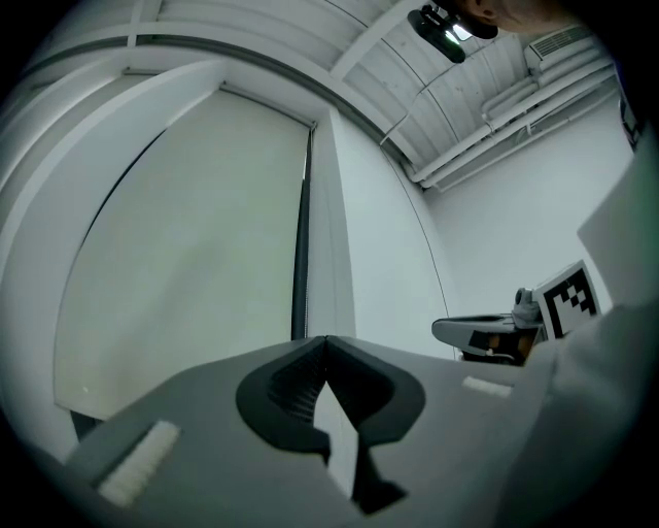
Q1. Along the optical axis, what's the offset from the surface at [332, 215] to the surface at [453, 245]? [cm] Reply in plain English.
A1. The range offset of the surface at [453, 245] beyond the surface at [332, 215] is 83.3 cm.

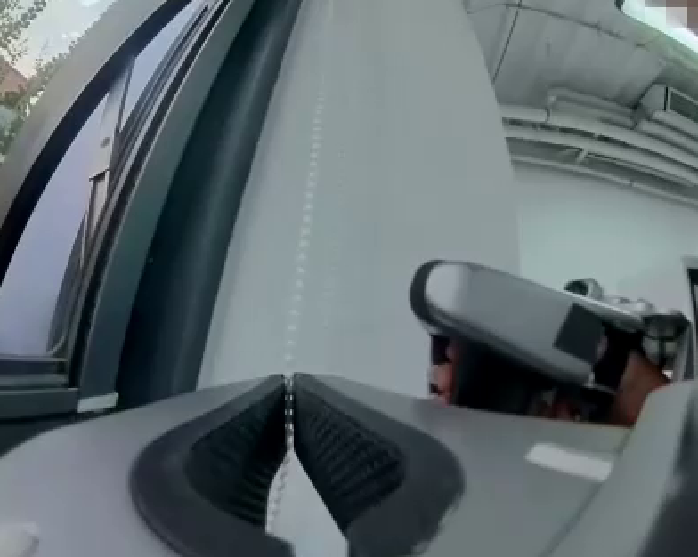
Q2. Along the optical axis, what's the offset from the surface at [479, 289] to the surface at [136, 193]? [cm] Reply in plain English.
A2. The range offset of the surface at [136, 193] beyond the surface at [479, 289] is 3.5 cm.

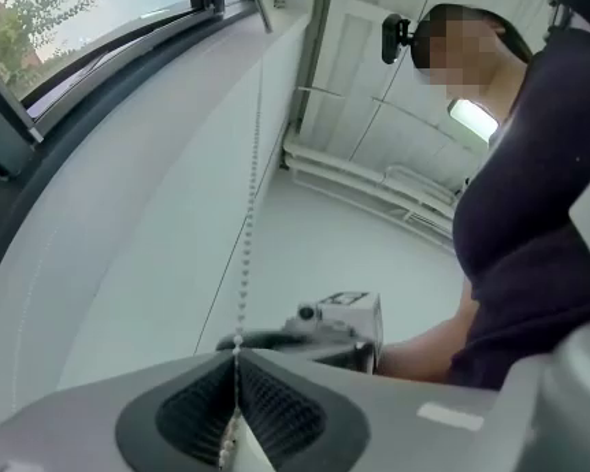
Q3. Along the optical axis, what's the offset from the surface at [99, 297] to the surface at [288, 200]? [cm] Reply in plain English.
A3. The range offset of the surface at [288, 200] beyond the surface at [99, 297] is 196.9 cm.

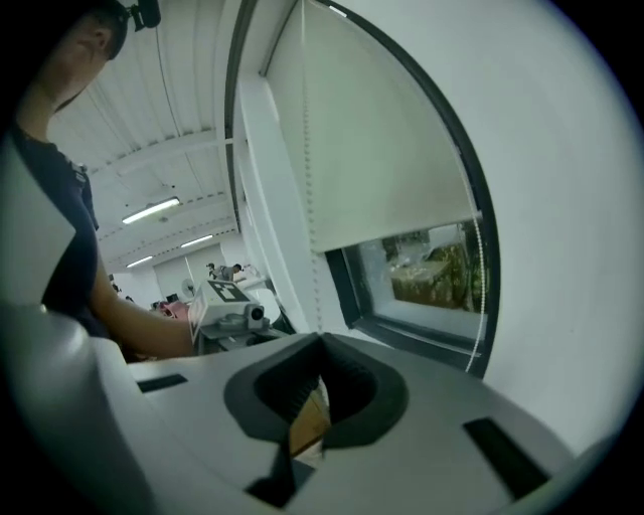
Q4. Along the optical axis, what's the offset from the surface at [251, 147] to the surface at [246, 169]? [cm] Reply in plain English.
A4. The range offset of the surface at [246, 169] beyond the surface at [251, 147] is 80.5 cm.

